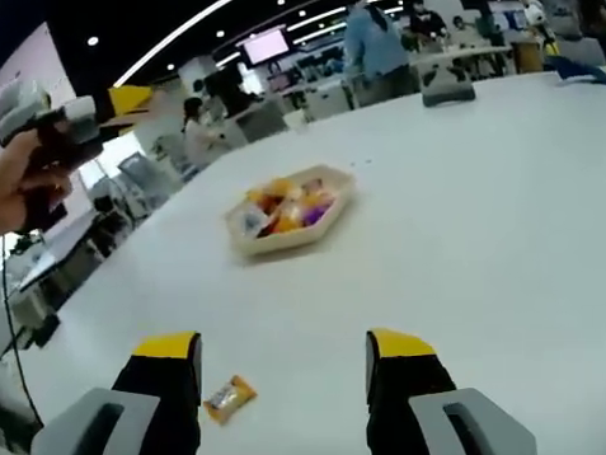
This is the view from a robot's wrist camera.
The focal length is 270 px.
| the orange wrapped snack near <229, 398> vs the spot at <292, 137> farther | The spot at <292, 137> |
| sensor-to-spot at <499, 130> distance | 38.6 centimetres |
| camera depth of the spot at <127, 333> | 30.3 centimetres |
| lens-to-spot at <313, 264> distance | 30.4 centimetres |
| the spot at <278, 98> or the spot at <57, 219> farther away | The spot at <278, 98> |
| true distance the orange wrapped snack near <229, 398> to the spot at <292, 137> | 87.2 centimetres |
